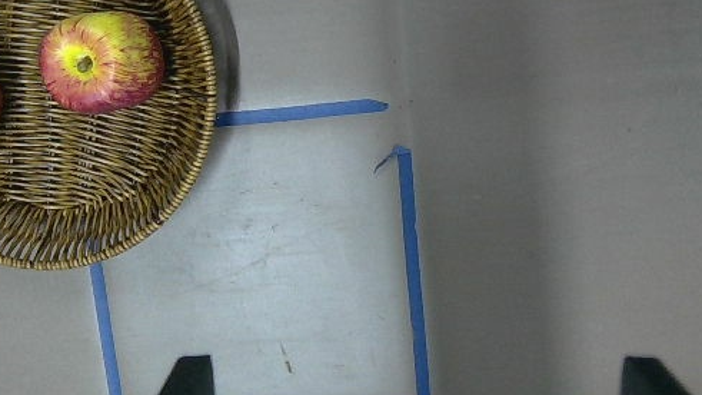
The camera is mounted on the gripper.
Not the length, the width: how wide is the apple seen at (x=102, y=57) (inches)? Tell me briefly.
2.8 inches, roughly.
I'm wondering how far the apple seen at (x=102, y=57) is from the basket seen at (x=63, y=189). I need it in inches. Tell me briefly.
Just about 5.0 inches.
Looking at this photo, what's the depth of the basket (inches)? Tell me briefly.
Looks like 18.8 inches.
